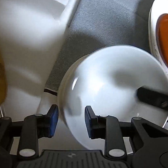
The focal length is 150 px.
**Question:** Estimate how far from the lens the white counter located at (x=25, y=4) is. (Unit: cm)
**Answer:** 18.3 cm.

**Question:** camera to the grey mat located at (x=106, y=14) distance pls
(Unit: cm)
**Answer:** 24.4 cm.

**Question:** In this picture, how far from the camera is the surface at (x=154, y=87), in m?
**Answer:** 0.162 m.

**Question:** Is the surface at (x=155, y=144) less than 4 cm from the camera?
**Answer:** Nope.

